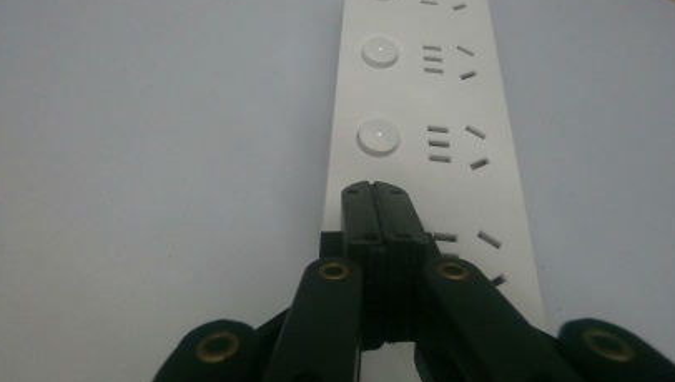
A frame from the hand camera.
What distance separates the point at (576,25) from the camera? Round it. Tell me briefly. 22cm, roughly.
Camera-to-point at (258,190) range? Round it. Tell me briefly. About 15cm.
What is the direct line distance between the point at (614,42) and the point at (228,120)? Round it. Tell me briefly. ~23cm
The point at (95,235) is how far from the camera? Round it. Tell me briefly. Approximately 14cm.
